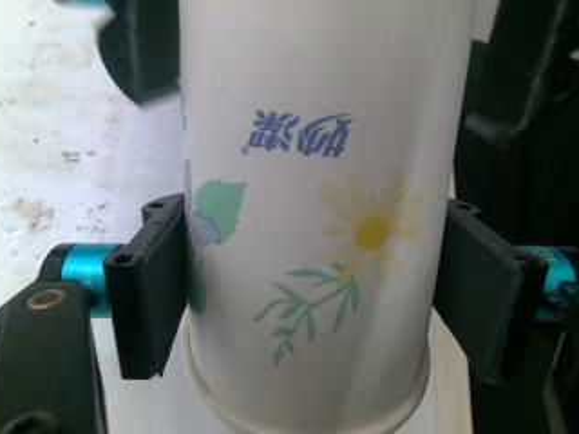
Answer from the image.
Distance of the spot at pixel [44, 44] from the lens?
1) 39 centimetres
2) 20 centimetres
2)
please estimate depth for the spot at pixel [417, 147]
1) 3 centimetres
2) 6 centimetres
2)
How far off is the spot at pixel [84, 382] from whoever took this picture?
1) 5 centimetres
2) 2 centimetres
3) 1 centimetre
1)
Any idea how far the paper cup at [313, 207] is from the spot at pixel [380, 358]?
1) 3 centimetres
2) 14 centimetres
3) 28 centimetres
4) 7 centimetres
1)
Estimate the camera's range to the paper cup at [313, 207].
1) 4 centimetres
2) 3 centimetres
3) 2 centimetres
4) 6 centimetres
4)
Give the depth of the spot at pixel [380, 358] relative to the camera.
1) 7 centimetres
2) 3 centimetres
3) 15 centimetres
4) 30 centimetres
1)
